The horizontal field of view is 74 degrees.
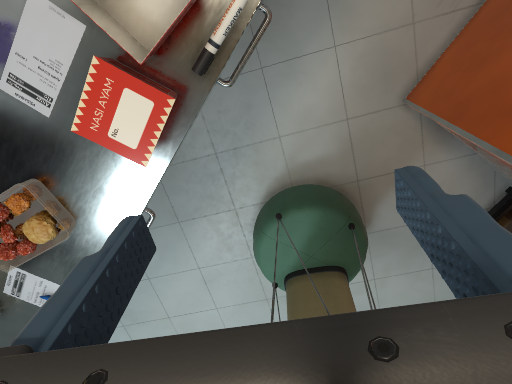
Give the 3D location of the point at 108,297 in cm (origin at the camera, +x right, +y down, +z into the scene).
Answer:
(-5.2, 3.7, 11.9)

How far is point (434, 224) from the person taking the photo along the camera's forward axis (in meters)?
0.11

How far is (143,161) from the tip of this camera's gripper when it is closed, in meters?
0.41

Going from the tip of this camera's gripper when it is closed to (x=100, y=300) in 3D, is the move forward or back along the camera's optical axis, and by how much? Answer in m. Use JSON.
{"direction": "back", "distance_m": 0.038}

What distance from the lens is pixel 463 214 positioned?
3.99 inches

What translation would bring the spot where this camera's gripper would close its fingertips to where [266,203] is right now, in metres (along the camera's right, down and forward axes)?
(0.045, 0.046, 1.463)

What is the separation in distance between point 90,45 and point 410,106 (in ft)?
4.16

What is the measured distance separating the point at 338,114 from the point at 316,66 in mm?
222

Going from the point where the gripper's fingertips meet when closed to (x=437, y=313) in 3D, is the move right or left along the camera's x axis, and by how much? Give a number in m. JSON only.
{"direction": "right", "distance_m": 0.026}

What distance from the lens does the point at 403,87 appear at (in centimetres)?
139.9

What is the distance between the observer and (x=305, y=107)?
1.45 m

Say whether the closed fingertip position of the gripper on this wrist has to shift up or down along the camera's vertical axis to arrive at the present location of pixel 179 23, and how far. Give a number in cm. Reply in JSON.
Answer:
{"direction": "up", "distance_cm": 24.5}

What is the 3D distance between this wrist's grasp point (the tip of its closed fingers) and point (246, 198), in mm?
1501

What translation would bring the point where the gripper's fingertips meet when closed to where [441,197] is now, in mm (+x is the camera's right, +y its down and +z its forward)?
(56, -7, -40)

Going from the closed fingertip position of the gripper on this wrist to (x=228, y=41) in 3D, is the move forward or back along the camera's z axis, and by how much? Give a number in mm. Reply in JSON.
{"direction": "forward", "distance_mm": 334}

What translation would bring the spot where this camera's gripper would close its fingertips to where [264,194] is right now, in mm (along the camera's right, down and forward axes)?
(36, 3, 1486)

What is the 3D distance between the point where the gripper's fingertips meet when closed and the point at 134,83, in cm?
38.9

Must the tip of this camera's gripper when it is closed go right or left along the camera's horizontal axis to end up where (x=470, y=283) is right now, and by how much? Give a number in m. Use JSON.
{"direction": "right", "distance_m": 0.051}

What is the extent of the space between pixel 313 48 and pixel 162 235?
114.5 cm

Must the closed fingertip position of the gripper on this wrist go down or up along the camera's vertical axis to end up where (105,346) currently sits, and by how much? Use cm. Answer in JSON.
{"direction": "down", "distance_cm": 2.2}
